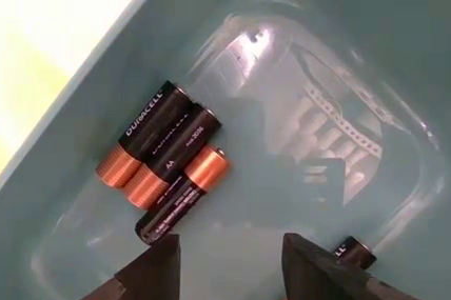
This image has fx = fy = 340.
In the picture, does the black-and-copper battery located at (169, 104) sit to the left or to the right of the jaws of the gripper?
left
Do the gripper's fingertips sit within 0.07 m of the coppery battery located at (181, 145), measured in a straight line? Answer yes or no.
yes
Hey, if I nudge the gripper 0.1 m forward, are the fingertips going to end up short of the black-and-copper battery located at (169, 104)? Answer yes or no.
no
